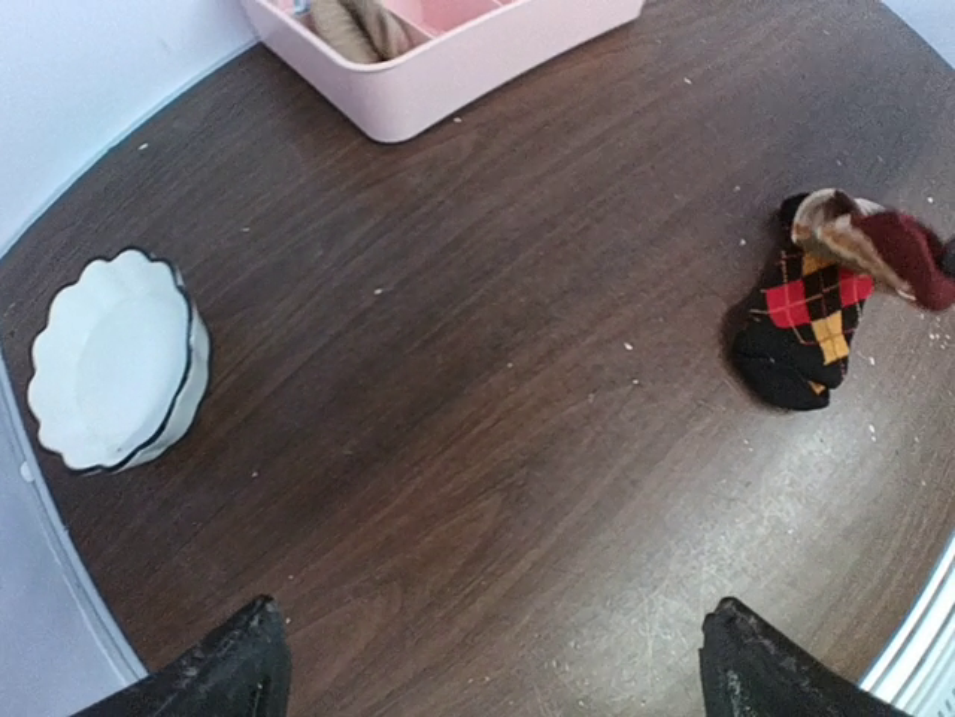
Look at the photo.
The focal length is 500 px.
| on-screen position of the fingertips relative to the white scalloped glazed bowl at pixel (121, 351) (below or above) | below |
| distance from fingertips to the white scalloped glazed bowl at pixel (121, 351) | 30.8 cm |
